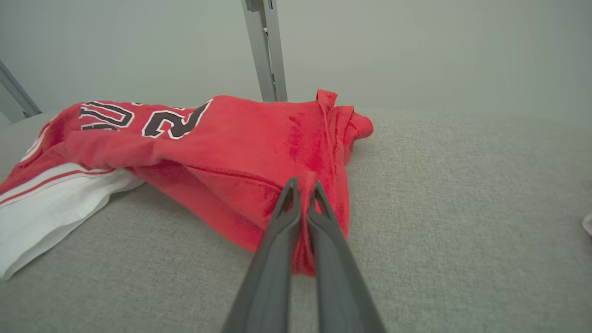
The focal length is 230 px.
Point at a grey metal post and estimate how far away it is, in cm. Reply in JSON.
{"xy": [265, 51], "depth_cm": 58.2}
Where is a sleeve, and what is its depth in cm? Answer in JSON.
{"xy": [46, 208], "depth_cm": 18.2}
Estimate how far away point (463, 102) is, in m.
0.56
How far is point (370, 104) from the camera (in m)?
0.62
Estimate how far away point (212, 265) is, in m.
0.16
